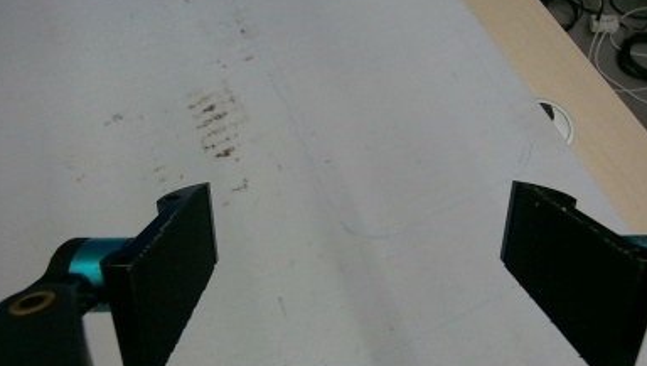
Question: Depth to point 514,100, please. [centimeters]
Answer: 31.7cm

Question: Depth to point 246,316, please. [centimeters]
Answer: 26.0cm

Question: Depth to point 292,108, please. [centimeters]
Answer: 31.5cm

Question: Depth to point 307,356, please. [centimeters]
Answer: 25.2cm

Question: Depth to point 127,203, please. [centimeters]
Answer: 28.7cm

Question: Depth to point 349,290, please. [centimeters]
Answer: 26.6cm

